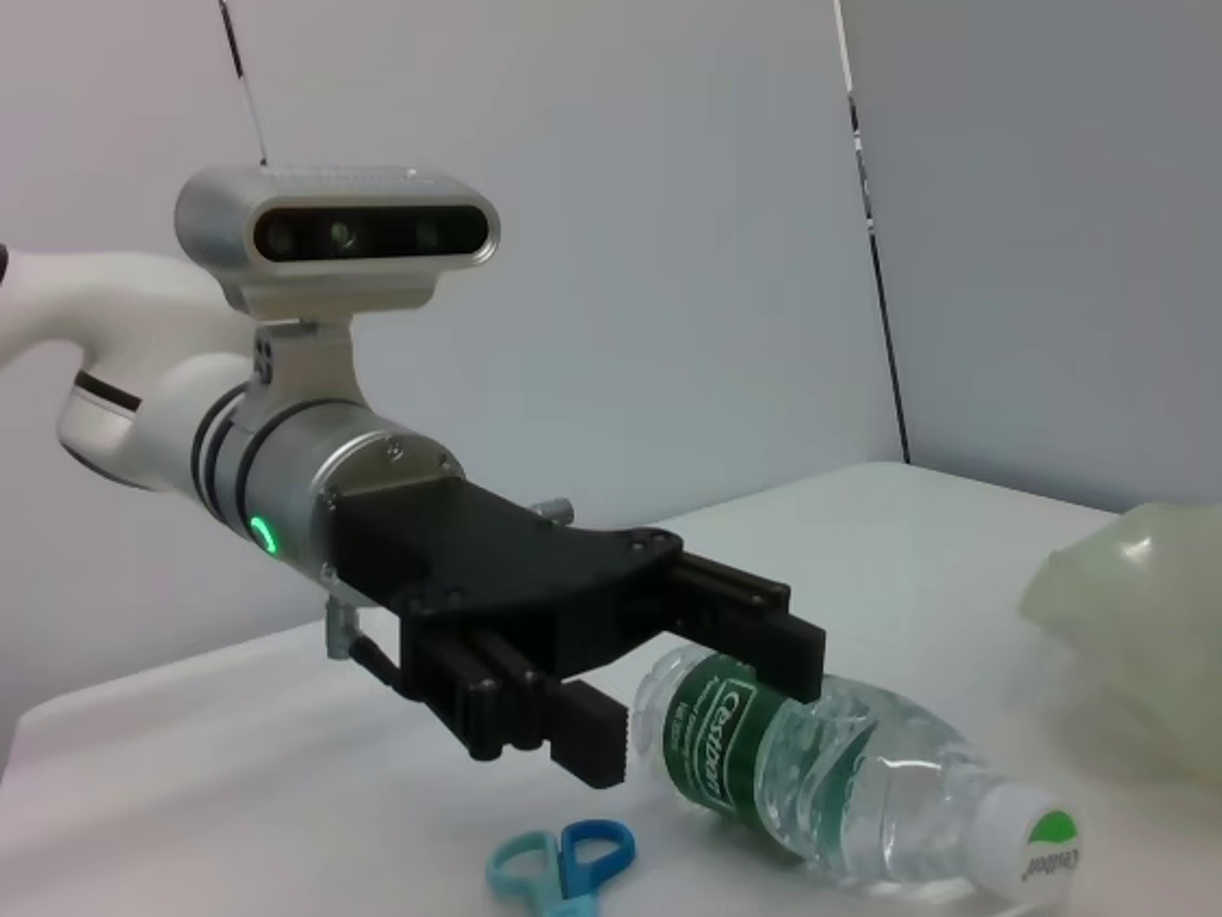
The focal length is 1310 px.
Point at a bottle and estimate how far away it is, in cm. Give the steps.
Pixel: (848, 768)
Endpoints: (813, 872), (901, 696)
Apparent size = sqrt((901 - 813)**2 + (872 - 696)**2) = 197 px
Real size ~ 6.3 cm
Distance = focal length * real size / apparent size = 1310 * 6.3 / 197 = 41.9 cm
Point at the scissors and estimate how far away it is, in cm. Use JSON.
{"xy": [566, 876], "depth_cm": 45.8}
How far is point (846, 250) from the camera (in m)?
0.965
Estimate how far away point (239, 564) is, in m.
0.854
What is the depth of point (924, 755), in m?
0.408
